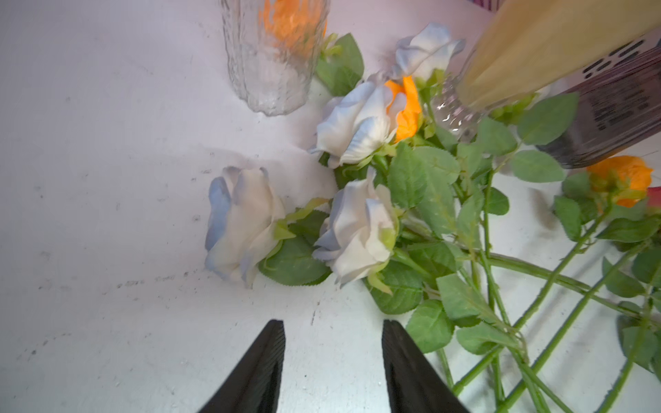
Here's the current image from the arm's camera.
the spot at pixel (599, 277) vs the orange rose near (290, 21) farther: The spot at pixel (599, 277).
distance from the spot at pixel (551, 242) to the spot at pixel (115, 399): 43.7 cm.
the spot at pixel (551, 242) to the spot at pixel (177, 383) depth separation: 13.7 cm.
